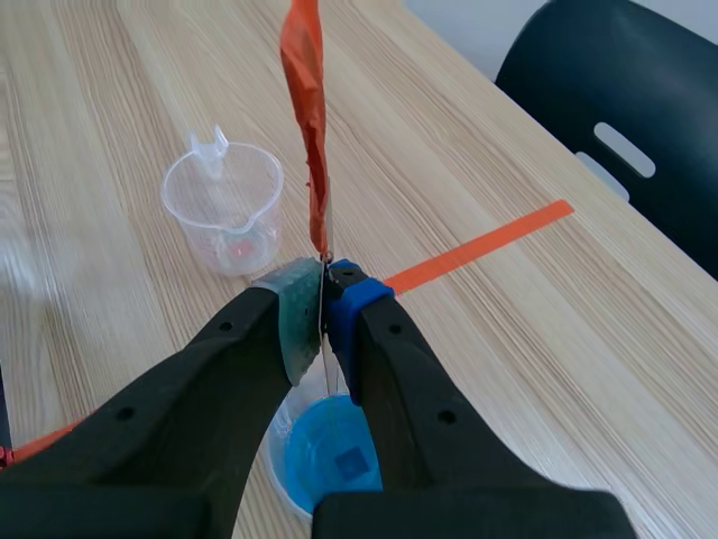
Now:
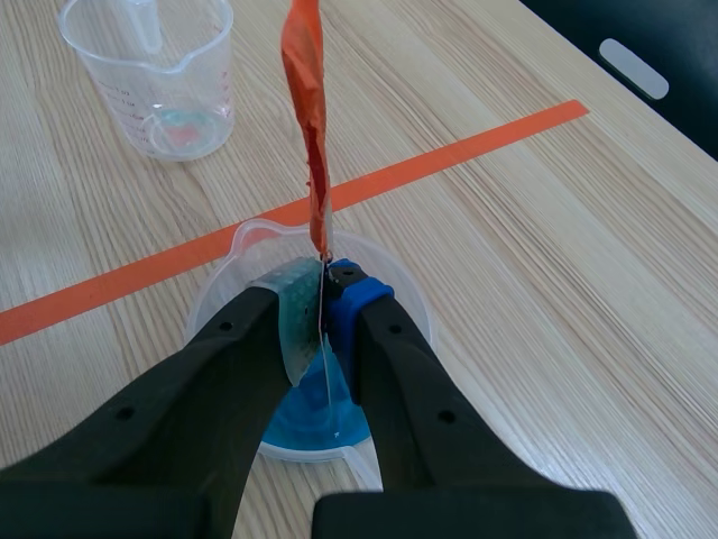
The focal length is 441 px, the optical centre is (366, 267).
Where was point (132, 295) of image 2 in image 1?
hidden
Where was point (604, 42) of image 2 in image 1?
[597, 125]
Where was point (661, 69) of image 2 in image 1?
[649, 151]
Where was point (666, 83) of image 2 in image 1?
[653, 165]
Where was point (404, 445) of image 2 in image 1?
on the gripper
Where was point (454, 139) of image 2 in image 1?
[458, 243]
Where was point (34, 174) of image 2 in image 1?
[132, 287]
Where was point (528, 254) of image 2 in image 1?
[516, 345]
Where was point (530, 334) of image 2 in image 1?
[515, 415]
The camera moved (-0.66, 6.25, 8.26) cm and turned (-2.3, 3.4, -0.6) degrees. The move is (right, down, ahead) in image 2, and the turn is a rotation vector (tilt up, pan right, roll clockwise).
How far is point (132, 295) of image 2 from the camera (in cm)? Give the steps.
Same point in image 1: hidden, so can't triangulate
Depth by eye ≈ 25.7 cm
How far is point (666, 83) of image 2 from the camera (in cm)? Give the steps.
Same point in image 1: (653, 165)
Lens distortion: small
Without the rotation = (653, 165) rotated by (2.3, -3.4, 0.6) degrees = (621, 153)
Shift in y = 153 − 83 = 70 px
Pixels from centre = 153 − 267 = -114 px
Depth = (focal length × move down − pixels from centre × move ahead) ÷ shift = (441 × 6.25 − (-114) × 8.26) ÷ 70 = (2756.25 − (-941.64)) ÷ 70 = 3697.89 ÷ 70 = 52.8 cm
